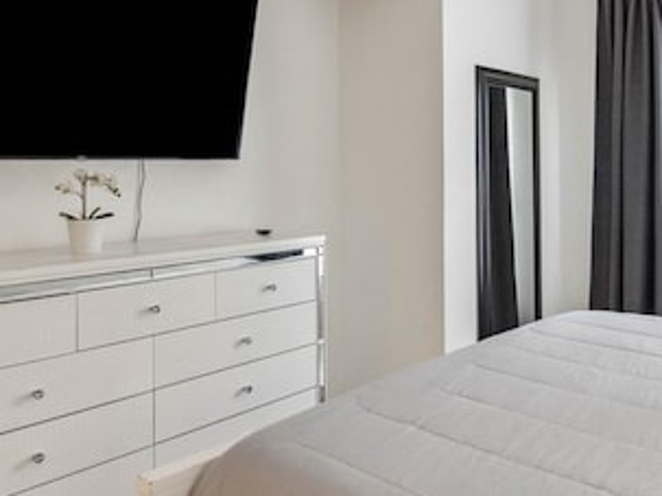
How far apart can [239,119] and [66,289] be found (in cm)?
113

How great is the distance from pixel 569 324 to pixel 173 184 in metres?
1.70

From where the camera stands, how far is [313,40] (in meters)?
3.43

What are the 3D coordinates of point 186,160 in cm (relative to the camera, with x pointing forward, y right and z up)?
(287, -60, 37)

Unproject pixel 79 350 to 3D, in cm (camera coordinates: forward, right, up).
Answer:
(214, -76, -31)

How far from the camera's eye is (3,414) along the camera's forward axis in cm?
199

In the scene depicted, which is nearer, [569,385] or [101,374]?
[569,385]

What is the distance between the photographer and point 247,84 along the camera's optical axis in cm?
303

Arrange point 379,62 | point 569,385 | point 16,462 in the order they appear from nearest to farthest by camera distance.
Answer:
point 569,385 → point 16,462 → point 379,62

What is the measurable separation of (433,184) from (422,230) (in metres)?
0.23

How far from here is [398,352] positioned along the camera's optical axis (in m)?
3.42

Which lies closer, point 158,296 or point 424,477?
point 424,477

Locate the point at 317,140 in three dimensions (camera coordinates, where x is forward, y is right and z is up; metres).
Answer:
(3.49, -0.06, 0.56)

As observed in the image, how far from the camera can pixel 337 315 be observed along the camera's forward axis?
3631mm

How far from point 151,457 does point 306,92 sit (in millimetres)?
1892

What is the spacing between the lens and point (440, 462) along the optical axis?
1281 millimetres

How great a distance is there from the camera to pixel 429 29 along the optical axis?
316cm

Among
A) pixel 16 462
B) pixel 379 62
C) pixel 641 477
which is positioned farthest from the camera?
pixel 379 62

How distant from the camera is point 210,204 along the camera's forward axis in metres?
3.08

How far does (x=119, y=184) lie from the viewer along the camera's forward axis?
2.74 m

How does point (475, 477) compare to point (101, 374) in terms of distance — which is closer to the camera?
point (475, 477)

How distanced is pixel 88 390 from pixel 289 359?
0.86 metres

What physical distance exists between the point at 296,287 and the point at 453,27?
147 cm
